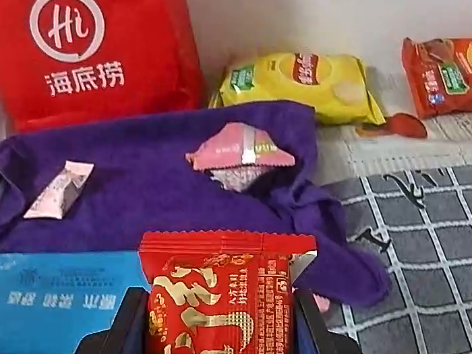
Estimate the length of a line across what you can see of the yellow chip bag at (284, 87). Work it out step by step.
Real size: about 16.5 cm
Edge pixels: (221, 85), (369, 91)
Size in the image = sqrt((369 - 221)^2 + (91 - 85)^2) = 148 px
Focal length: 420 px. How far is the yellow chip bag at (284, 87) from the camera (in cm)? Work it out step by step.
Distance = focal length * real size / size in the image = 420 * 16.5 / 148 = 46.8 cm
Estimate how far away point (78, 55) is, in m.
0.406
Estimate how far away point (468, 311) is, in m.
0.243
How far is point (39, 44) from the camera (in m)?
0.397
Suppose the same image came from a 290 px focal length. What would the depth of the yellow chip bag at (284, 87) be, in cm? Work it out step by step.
Distance = focal length * real size / size in the image = 290 * 16.5 / 148 = 32.3 cm
